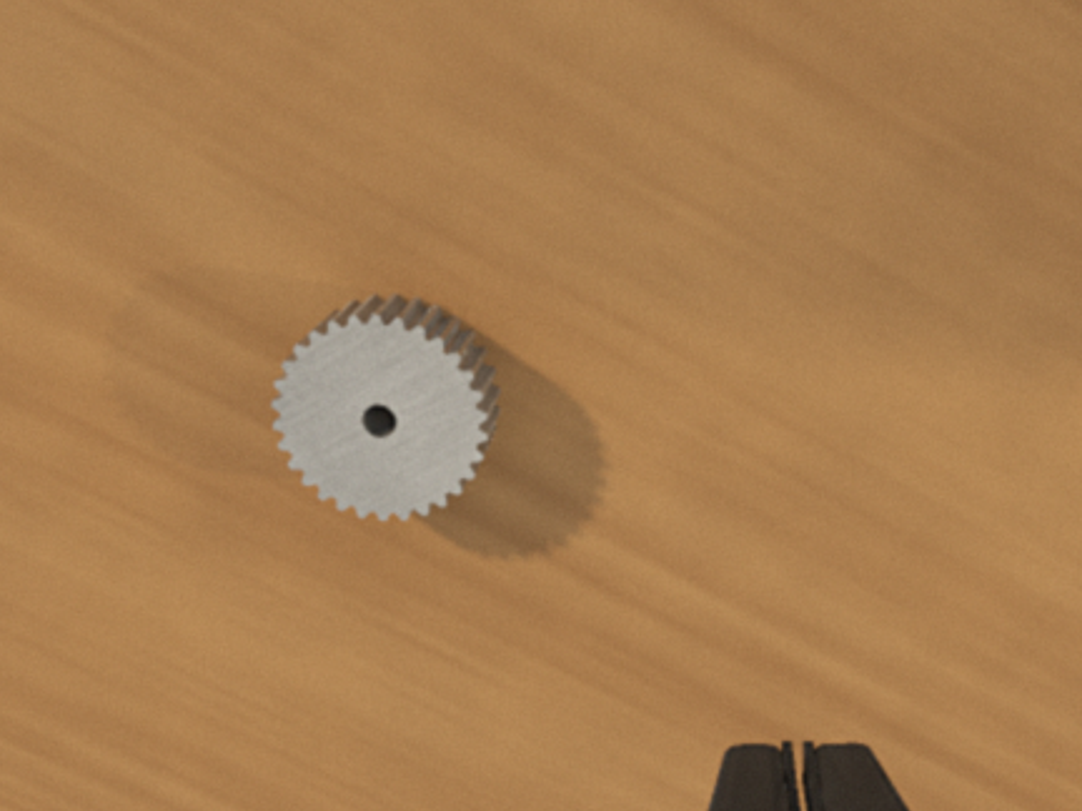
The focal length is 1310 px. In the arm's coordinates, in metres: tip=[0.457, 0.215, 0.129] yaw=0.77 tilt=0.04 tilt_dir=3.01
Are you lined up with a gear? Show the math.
Gear: at (404, 376)
Spot straight below the gripper: (763, 447)
Offset right in the image ≈ -0.055 m
Offset up in the image ≈ 0.017 m
Image right, in the arm's axes = (cos(yaw), sin(yaw)) = (cos(0.77), sin(0.77)) = (0.718, 0.696)
Image up, in the arm's axes = (-sin(yaw), cos(yaw)) = (-0.696, 0.718)
Move = offset right · image right + offset up · image up = -0.055 · (0.718, 0.696) + 0.017 · (-0.696, 0.718) = (-0.051, -0.026) m
Target = tip + move = (0.457, 0.215) + (-0.051, -0.026) = (0.406, 0.189) m
Distance to move = √((-0.051)² + (-0.026)²) = 0.057 m
Lined up (within 0.02 m)? 0.057 ≥ 0.02, so no
